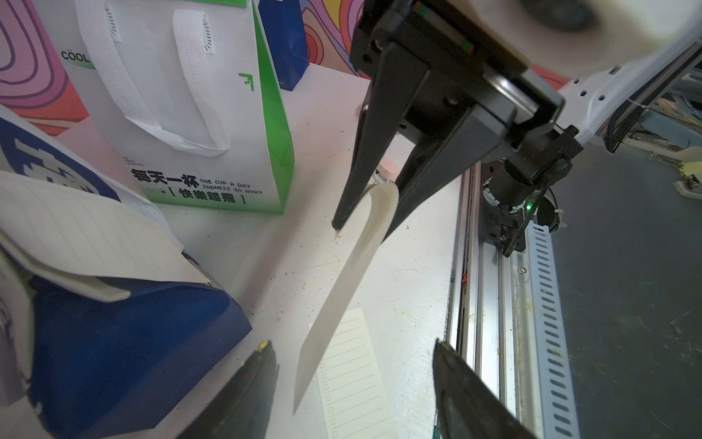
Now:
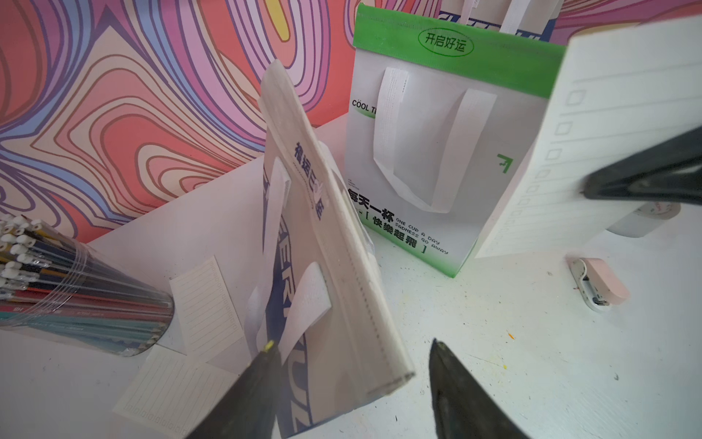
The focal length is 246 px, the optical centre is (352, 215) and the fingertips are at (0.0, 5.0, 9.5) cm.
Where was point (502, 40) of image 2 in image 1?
out of view
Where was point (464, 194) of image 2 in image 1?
[235, 124]
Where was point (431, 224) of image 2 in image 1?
[231, 169]
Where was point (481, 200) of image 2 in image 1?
[251, 124]
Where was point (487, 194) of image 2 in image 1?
[252, 116]
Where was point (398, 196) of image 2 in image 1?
[180, 151]
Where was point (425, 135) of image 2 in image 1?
[167, 74]
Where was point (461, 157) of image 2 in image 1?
[204, 83]
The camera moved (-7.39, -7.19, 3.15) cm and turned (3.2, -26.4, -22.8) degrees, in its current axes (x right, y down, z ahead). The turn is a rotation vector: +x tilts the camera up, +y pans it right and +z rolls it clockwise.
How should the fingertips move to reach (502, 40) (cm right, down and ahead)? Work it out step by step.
In image 1: out of view, so can't triangulate
Depth by eye ≈ 19.1 cm
Right of the camera ≈ 11.7 cm
Down from the camera ≈ -12.8 cm
From the fingertips = (right, down, depth) − fingertips = (11.7, -12.8, 19.1) − (0.0, 5.0, 9.5) = (11.7, -17.8, 9.6) cm
Between the fingers? no
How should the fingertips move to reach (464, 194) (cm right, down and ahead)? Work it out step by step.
In image 1: (235, 124)
Lens distortion: small
Without the rotation = (235, 124) rotated by (-3.2, 26.4, 22.8) degrees = (391, 131)
Disparity in x = 391 − 464 = -73 px
Pixels from centre = 391 − 352 = 39 px
Depth = (focal length × move right − pixels from centre × move ahead) / disparity = (246 × (-7.39) − 39 × 3.15) / (-73) = (-1817.94 − 122.85) / (-73) = -1940.79 / (-73) = 26.6 cm
Right of the camera = (x − centre x) × depth / focal length = (464 − 352) × 26.6 / 246 = 12.1 cm
Down from the camera = (y − centre y) × depth / focal length = (194 − 215) × 26.6 / 246 = -2.3 cm
From the fingertips = (right, down, depth) − fingertips = (12.1, -2.3, 26.6) − (0.0, 5.0, 9.5) = (12.1, -7.3, 17.1) cm
Between the fingers? no
